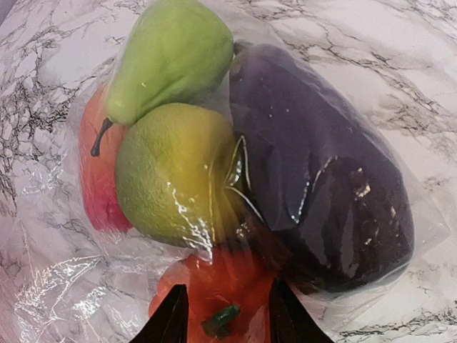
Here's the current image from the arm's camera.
1. If I put my fingers on the left side of the green fruit at x=178, y=55, from the camera's view, are they between the green fruit at x=178, y=55 and the purple eggplant?
no
2. In a left-right flipped copy of this picture, which side would the purple eggplant be on relative to the yellow-green fruit at x=173, y=161, right or left?
left
3. Would the purple eggplant have a smaller row number than the green fruit at x=178, y=55 in an image array where row 0 is the top?
no
4. Which word wrongly describes where the yellow-green fruit at x=173, y=161 is relative to the red fruit at x=97, y=171, right or left?
left
